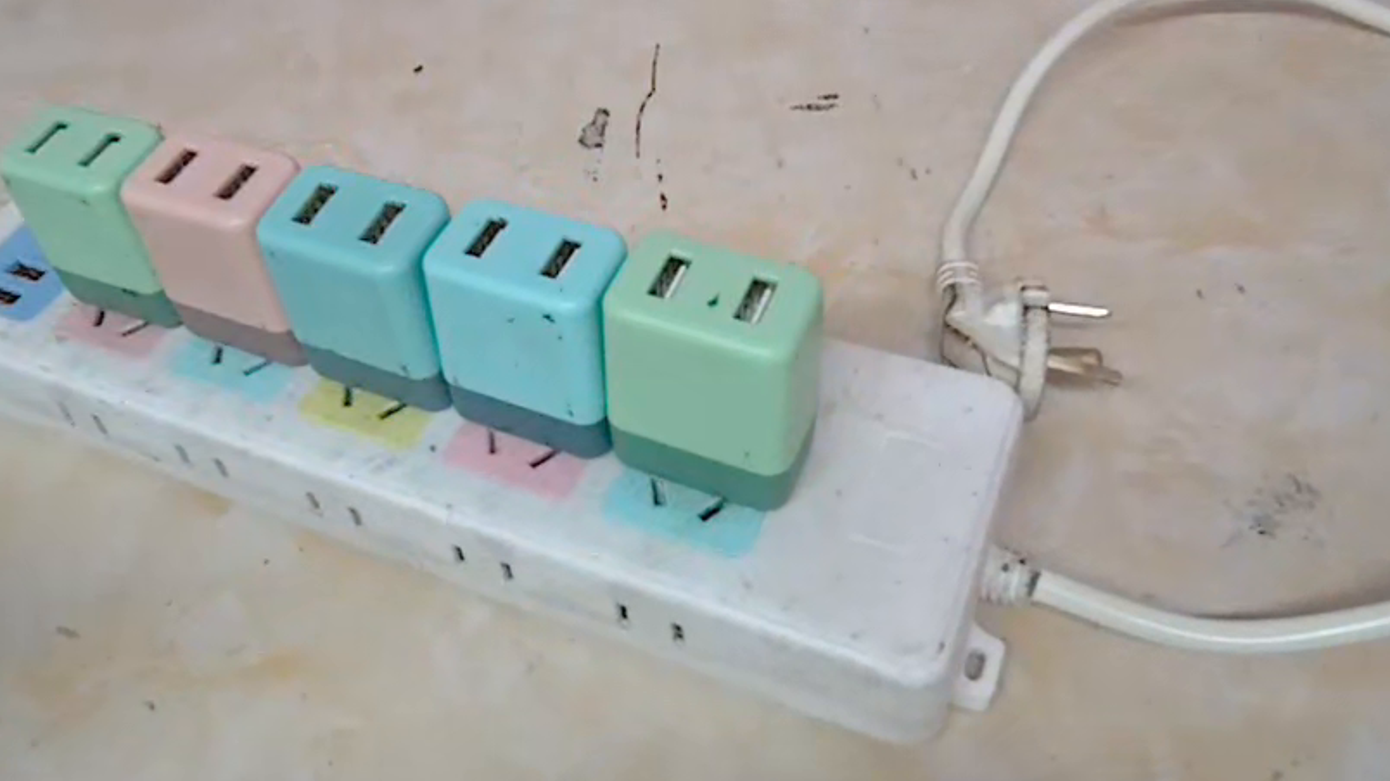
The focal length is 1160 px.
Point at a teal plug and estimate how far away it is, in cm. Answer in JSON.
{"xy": [343, 237], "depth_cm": 25.3}
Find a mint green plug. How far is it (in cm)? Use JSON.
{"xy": [713, 317], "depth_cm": 22.3}
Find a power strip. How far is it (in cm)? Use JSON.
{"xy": [816, 605], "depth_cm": 23.4}
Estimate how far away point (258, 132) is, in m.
0.43
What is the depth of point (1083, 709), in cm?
24.5
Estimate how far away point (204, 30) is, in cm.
48.1
